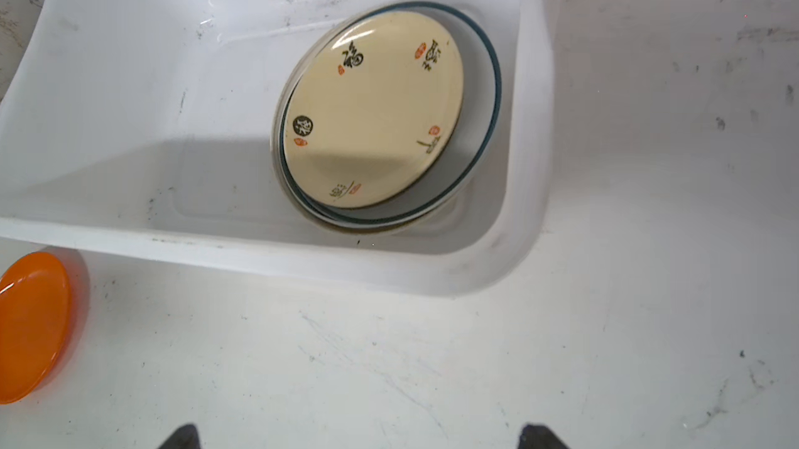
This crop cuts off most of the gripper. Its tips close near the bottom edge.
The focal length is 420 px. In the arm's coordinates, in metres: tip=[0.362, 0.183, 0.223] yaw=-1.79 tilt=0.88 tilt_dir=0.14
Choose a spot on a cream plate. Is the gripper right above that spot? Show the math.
Cream plate: at (375, 102)
Spot straight below the gripper: (481, 397)
Offset right in the image ≈ -0.055 m
Offset up in the image ≈ 0.201 m
Image right, in the arm's axes = (cos(yaw), sin(yaw)) = (cos(-1.79), sin(-1.79)) = (-0.217, -0.976)
Image up, in the arm's axes = (-sin(yaw), cos(yaw)) = (0.976, -0.217)
Move = offset right × image right + offset up × image up = -0.055 × (-0.217, -0.976) + 0.201 × (0.976, -0.217) = (0.208, 0.010) m
Target = tip + move = (0.362, 0.183) + (0.208, 0.010) = (0.570, 0.193) m
Length of the move = √(0.208² + 0.010²) = 0.208 m
Lined up (within 0.02 m)? 0.208 ≥ 0.02, so no
